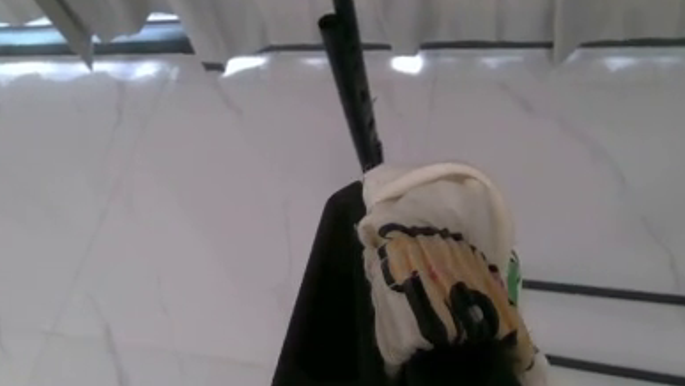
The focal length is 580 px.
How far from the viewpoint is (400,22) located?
1.504 meters

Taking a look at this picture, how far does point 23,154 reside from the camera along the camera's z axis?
162.1 cm

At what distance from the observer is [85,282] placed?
4.459ft

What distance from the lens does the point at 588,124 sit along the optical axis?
53.94 inches

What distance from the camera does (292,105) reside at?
5.134 feet

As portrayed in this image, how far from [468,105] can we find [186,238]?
0.774 m

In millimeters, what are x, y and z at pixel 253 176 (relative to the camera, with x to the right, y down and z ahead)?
(-224, -41, 1452)

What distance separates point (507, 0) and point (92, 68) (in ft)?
4.044

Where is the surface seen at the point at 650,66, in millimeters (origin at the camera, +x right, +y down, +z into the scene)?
(750, -307, 1429)

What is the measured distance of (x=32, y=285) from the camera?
1.375 meters

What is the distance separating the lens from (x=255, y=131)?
1532mm

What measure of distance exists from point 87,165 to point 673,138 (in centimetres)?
147.0

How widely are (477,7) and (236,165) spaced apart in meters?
0.731

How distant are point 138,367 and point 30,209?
23.51 inches

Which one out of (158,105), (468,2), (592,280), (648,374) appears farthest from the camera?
(158,105)

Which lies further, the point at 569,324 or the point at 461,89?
the point at 461,89

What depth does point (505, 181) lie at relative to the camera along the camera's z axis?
4.284 ft

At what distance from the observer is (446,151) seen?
1380 millimetres

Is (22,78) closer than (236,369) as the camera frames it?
No

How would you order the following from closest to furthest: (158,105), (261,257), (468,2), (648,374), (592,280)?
(648,374) → (592,280) → (261,257) → (468,2) → (158,105)

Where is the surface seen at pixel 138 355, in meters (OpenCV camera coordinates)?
(-0.449, 0.359, 1.234)

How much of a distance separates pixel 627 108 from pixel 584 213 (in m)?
0.312

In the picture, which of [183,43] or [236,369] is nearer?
[236,369]
